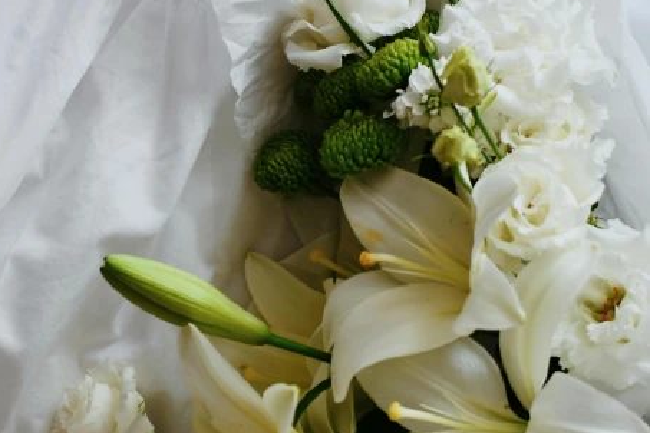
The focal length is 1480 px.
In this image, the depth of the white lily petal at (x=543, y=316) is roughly 59.1 centimeters.
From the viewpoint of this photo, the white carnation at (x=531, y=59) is 62.7 centimeters away.
